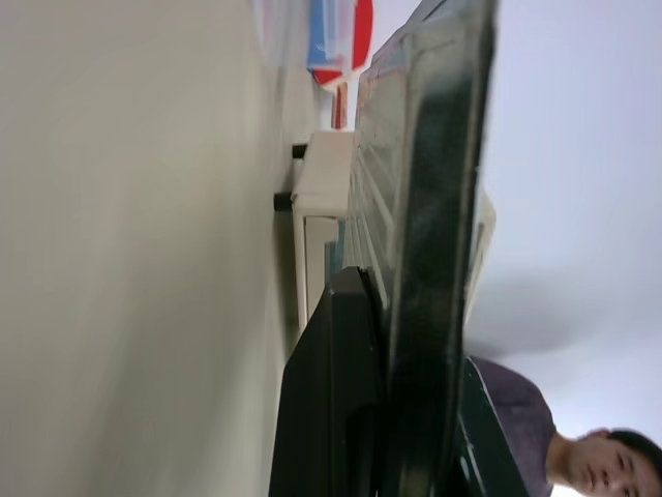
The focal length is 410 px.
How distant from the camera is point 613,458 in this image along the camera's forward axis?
0.903m

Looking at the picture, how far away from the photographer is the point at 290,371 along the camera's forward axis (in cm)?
6.5

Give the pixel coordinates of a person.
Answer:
[517,415]

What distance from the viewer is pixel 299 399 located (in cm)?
6.2

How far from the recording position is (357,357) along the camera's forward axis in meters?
0.063
